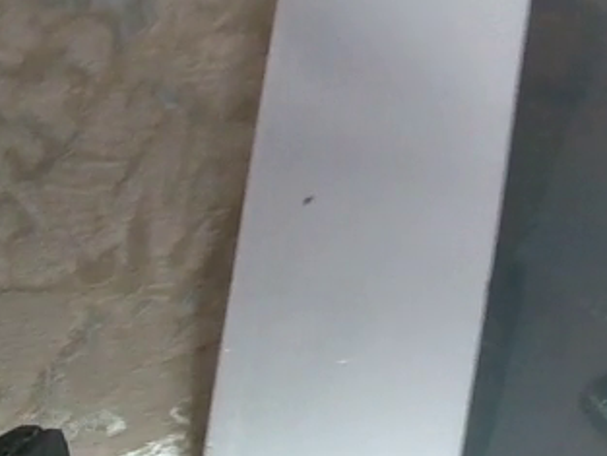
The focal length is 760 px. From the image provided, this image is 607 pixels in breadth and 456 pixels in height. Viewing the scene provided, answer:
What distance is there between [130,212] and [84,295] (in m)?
0.01

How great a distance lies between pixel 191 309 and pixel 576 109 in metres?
0.09

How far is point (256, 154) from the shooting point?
0.13 metres

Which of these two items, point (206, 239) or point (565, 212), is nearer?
point (206, 239)

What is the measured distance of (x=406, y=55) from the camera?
0.462ft

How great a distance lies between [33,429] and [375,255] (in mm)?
68

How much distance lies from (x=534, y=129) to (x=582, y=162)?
0.046 ft

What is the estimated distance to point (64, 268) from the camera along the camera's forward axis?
126 mm

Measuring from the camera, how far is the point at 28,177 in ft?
0.40

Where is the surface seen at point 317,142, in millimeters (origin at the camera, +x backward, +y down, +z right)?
(-137, -15, 3)

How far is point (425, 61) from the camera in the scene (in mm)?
142

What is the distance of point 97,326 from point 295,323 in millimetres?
34

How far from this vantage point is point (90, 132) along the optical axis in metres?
0.12

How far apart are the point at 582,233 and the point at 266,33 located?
7.8cm

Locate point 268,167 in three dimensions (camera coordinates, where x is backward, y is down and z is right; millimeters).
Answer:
(-135, -11, -6)

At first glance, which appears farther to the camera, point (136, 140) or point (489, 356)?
point (489, 356)

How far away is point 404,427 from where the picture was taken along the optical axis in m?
0.15

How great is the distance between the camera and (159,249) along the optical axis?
0.13 metres

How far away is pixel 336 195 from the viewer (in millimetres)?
139

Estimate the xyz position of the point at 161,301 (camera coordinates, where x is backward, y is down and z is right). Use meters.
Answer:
(-0.131, 0.012, -0.023)
